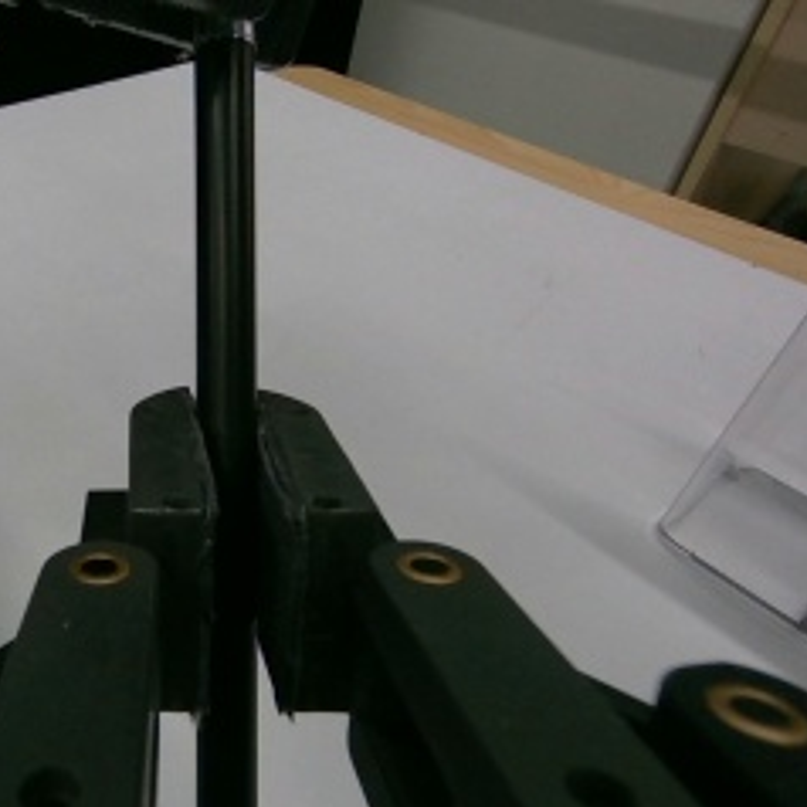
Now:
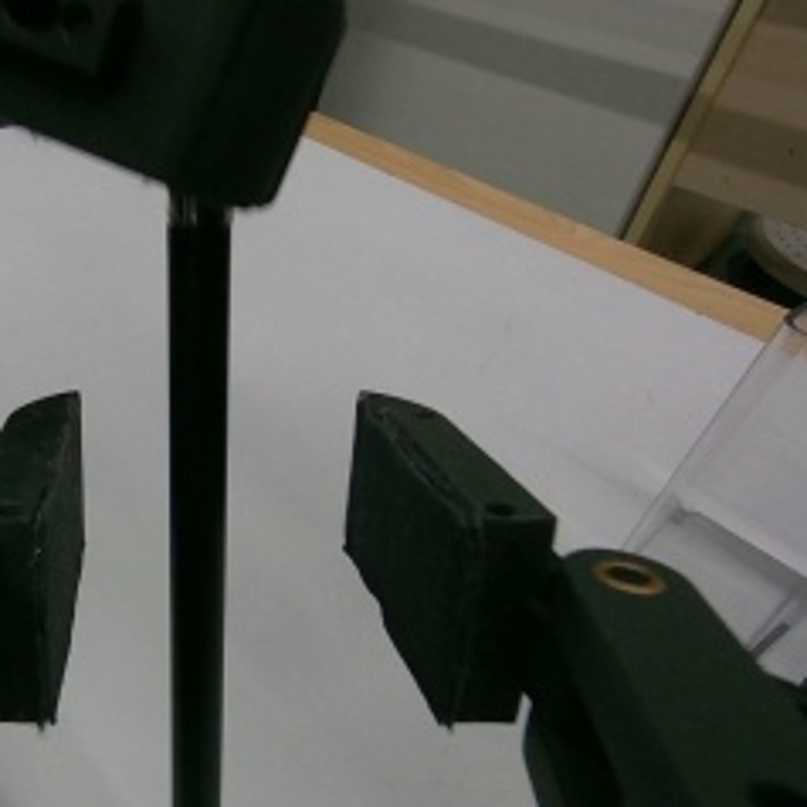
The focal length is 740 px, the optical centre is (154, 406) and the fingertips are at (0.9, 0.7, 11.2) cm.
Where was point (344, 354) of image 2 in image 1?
[377, 314]
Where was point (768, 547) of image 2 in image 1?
out of view
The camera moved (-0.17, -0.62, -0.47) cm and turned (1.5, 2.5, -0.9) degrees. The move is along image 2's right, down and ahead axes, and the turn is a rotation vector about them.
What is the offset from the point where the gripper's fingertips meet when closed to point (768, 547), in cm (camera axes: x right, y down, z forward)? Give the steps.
Same point in image 1: out of view, so can't triangulate
Depth ≈ 19.9 cm
Right of the camera ≈ 16.7 cm
Down from the camera ≈ 3.9 cm
From the fingertips = (right, down, depth) - fingertips = (16.7, 3.9, 19.9) - (0.9, 0.7, 11.2) = (15.8, 3.2, 8.7) cm
Between the fingers? no
